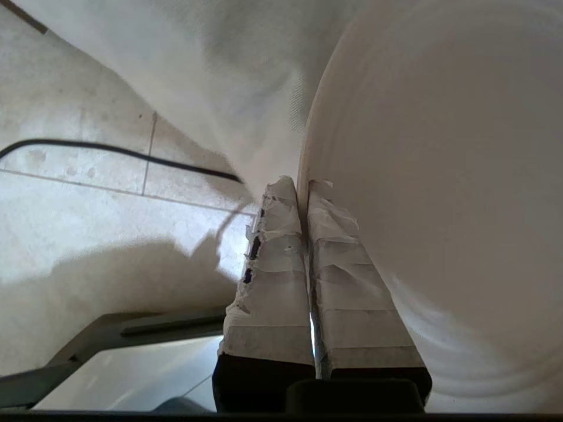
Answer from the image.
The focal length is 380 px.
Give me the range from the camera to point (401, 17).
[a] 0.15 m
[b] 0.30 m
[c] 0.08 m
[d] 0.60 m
a
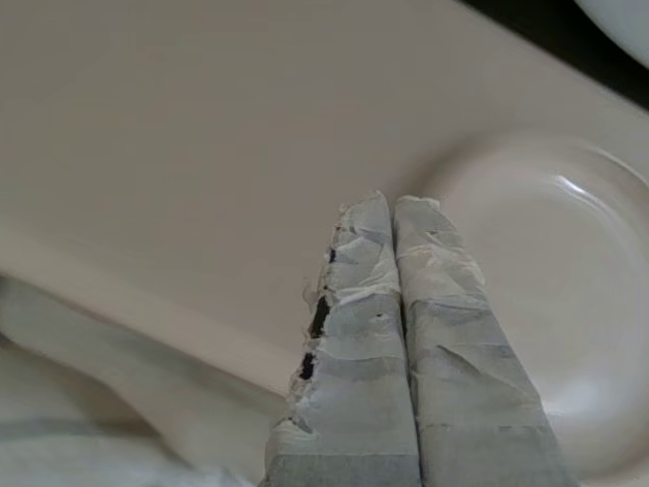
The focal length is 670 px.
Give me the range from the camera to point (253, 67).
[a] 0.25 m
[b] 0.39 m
b
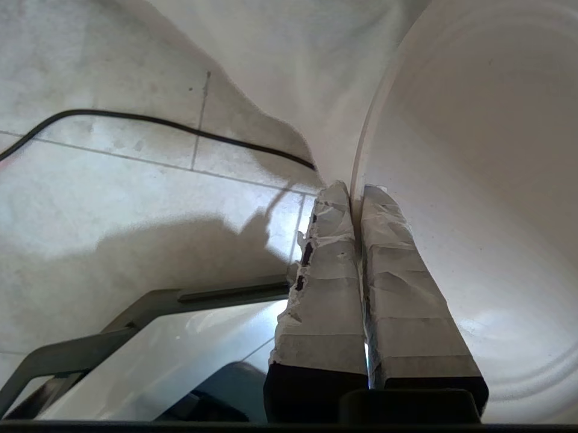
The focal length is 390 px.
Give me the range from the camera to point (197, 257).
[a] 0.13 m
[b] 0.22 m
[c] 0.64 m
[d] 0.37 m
c
